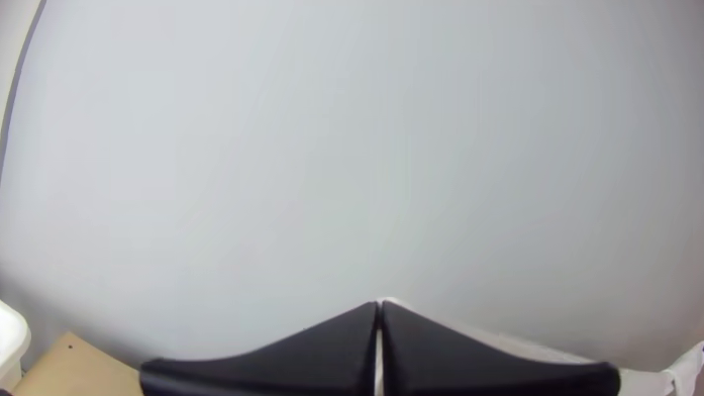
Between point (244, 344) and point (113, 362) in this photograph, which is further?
point (244, 344)

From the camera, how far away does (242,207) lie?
0.469 meters

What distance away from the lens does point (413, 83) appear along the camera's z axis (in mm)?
451

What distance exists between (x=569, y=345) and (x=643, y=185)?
1.161ft

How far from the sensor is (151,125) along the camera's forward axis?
0.442 metres

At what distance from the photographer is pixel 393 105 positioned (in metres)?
0.455

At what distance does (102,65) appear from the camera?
0.421 m

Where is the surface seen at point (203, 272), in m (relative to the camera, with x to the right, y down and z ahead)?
(-0.224, 0.108, 0.481)

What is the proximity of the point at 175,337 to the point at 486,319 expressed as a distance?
525mm

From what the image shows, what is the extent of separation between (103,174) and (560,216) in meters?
0.737

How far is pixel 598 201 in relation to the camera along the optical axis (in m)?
0.495

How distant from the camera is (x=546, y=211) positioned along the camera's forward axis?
0.494m

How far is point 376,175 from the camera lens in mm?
471

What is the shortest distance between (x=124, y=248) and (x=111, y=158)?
14.2 cm

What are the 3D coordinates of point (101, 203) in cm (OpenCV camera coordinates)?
(-40.3, 0.1, 45.4)

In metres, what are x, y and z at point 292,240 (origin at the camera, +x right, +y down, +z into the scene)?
(-0.084, 0.059, 0.480)

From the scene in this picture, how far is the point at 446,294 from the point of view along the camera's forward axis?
1.676 ft

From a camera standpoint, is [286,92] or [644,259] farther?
[644,259]

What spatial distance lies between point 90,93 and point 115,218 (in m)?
0.208

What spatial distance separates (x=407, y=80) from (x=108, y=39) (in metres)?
0.477
